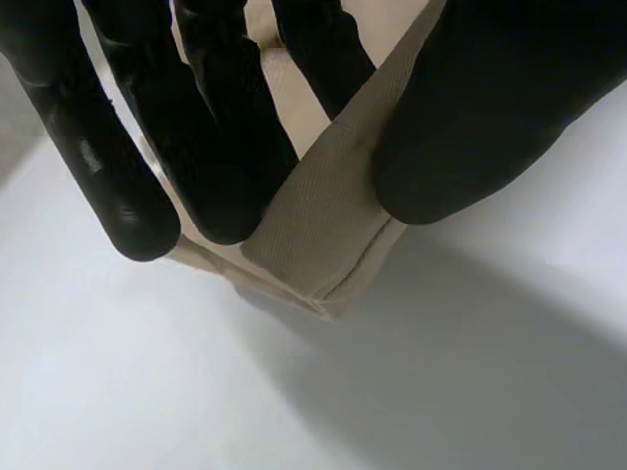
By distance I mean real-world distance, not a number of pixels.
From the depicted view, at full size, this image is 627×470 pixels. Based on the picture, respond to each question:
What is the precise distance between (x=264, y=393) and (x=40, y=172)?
47.1 cm

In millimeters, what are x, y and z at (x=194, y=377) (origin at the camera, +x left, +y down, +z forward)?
(57, 68, 255)

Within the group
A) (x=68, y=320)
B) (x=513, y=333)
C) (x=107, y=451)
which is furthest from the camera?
(x=68, y=320)

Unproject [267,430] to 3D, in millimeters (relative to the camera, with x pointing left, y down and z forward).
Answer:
(19, 79, 213)

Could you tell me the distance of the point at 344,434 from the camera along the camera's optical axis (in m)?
0.192

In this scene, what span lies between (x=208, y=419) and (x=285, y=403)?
4.2 centimetres

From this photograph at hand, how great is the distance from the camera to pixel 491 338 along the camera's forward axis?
181mm

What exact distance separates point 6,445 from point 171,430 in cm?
14.9

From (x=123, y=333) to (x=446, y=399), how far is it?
204 mm

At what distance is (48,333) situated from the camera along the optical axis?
14.35 inches

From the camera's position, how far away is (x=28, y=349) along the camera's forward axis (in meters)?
0.370

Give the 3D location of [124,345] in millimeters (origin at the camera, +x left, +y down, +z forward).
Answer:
(108, 64, 302)

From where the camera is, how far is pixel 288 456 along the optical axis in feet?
0.658

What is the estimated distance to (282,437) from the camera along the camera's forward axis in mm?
206

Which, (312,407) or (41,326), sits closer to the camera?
(312,407)

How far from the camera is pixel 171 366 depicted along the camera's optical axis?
269 mm

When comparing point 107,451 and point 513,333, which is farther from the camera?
point 107,451

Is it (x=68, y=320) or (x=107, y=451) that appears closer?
(x=107, y=451)

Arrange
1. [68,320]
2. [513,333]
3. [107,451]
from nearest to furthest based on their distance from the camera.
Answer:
1. [513,333]
2. [107,451]
3. [68,320]

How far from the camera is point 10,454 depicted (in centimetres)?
31.0

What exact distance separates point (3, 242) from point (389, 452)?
0.495m

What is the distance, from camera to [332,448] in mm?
192

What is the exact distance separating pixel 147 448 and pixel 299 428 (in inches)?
3.43
